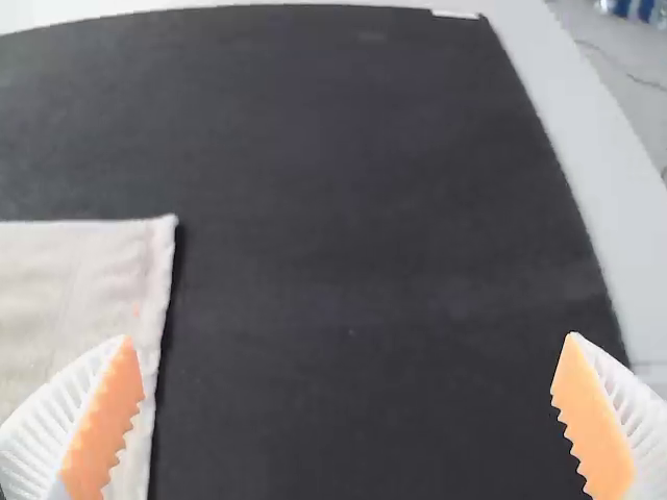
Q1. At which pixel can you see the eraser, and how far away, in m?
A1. not visible

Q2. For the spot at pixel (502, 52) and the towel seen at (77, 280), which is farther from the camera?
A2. spot at pixel (502, 52)

